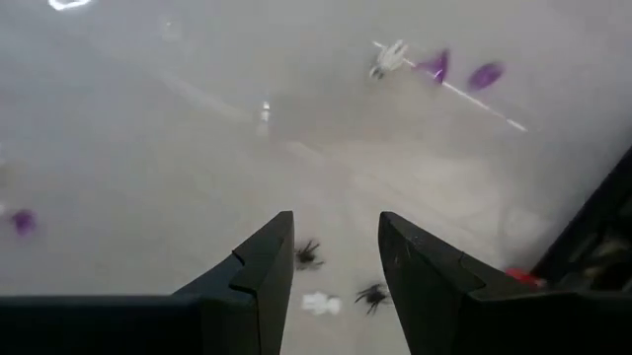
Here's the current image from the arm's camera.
Sorting the purple cone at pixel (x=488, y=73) and the black spider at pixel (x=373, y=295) by pixel row counted from the top, largest first, which ends up first in the list: the purple cone or the black spider? Answer: The black spider.
In an image editor, if I drag the purple cone horizontally until it overlaps the gripper, which direction, right or left, do I drag? Answer: Left.
In normalised coordinates running from -1 at the left edge to +1 at the right edge, is the purple cone's horizontal coordinate positive or negative? Answer: Positive.
Would shifting the gripper slightly leftward, as seen by the camera, bring it nearer to the black spider? Answer: No.
